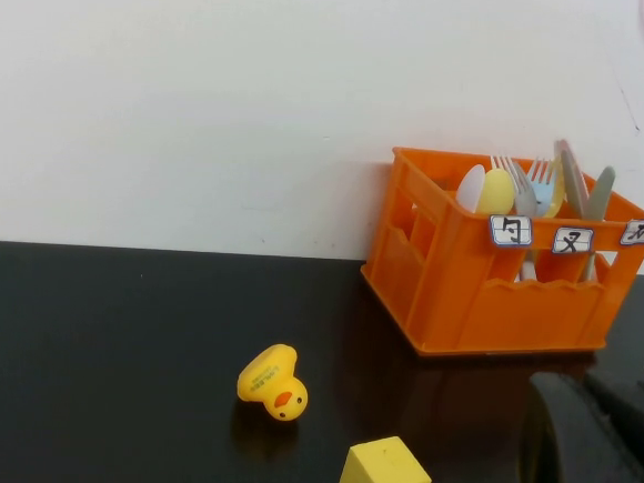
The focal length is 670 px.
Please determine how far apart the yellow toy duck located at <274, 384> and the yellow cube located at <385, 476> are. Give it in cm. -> Approximately 10.0 cm.
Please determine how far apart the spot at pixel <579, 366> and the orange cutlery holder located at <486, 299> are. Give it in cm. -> Approximately 13.4 cm.
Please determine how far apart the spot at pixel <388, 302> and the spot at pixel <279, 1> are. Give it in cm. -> Approximately 27.7 cm.
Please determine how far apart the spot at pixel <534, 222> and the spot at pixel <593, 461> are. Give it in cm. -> Approximately 46.2 cm.
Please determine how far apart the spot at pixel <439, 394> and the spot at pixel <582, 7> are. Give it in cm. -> Approximately 38.0 cm.
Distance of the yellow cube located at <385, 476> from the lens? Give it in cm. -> 38.6 cm from the camera.
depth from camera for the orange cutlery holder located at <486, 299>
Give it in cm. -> The camera is 55.2 cm from the orange cutlery holder located at <486, 299>.
